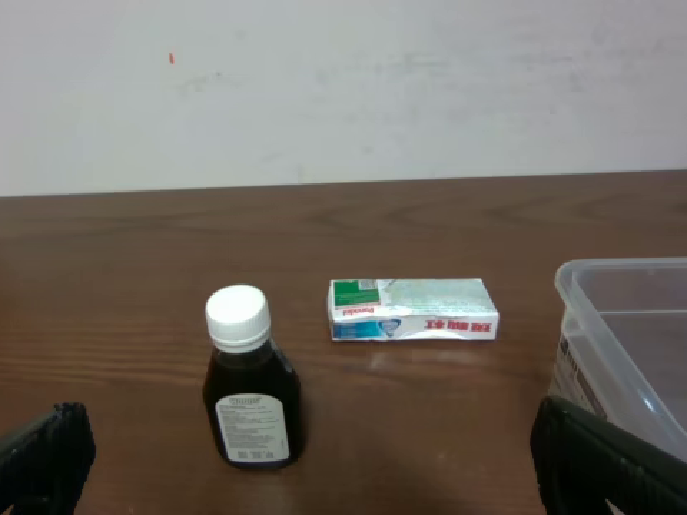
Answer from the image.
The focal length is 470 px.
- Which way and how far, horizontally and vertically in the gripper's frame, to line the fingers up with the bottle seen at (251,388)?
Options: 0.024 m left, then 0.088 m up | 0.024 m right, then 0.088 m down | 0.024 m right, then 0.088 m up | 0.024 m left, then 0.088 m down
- 0.024 m left, then 0.088 m down
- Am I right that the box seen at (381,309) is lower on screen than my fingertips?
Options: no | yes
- no
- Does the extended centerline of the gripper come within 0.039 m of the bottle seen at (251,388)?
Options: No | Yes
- No
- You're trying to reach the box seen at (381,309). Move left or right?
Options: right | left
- right
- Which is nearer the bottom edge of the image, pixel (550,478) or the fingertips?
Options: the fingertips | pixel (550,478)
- pixel (550,478)
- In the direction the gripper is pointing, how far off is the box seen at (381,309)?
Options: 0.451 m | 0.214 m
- 0.214 m
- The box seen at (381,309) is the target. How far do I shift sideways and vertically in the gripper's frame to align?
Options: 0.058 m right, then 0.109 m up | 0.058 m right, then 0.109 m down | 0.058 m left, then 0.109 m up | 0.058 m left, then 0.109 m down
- 0.058 m right, then 0.109 m down
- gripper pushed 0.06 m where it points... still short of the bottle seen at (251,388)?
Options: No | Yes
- Yes
